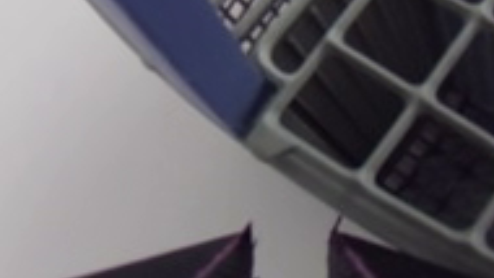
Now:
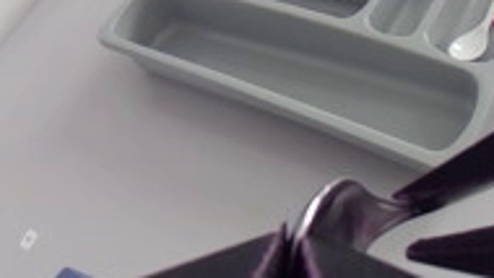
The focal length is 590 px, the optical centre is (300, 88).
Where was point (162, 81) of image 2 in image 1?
out of view
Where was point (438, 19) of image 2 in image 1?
out of view
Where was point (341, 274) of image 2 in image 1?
on the gripper
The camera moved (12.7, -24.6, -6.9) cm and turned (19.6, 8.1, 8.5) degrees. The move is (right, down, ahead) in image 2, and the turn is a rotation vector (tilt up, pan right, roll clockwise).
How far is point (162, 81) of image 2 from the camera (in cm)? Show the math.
In image 1: out of view, so can't triangulate
Depth ≈ 56.0 cm
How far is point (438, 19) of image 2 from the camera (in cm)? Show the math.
In image 1: out of view, so can't triangulate
Depth ≈ 45.7 cm
